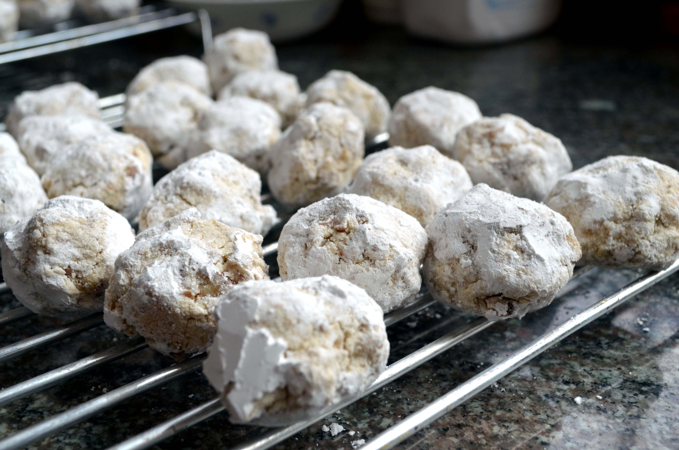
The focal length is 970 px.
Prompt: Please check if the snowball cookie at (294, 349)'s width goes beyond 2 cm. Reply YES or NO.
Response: YES

